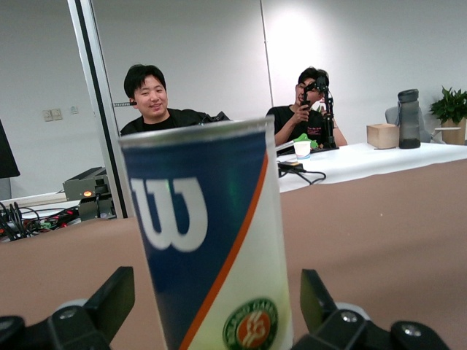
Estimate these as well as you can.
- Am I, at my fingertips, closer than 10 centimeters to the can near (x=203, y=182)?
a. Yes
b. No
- a
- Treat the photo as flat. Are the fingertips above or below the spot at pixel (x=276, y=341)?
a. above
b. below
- a
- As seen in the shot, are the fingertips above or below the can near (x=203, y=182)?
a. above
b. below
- b
